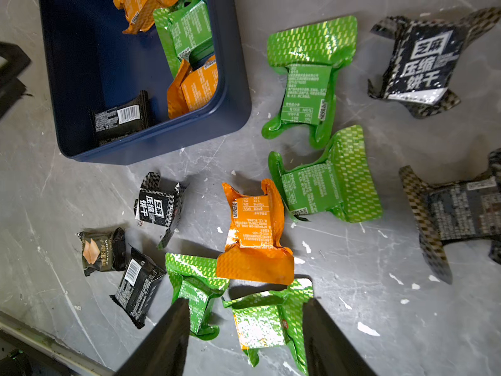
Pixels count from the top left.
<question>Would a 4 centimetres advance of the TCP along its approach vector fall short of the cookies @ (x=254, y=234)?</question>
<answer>Yes</answer>
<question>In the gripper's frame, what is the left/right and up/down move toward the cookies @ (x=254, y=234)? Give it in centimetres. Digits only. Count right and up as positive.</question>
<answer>[+1.1, -2.7]</answer>
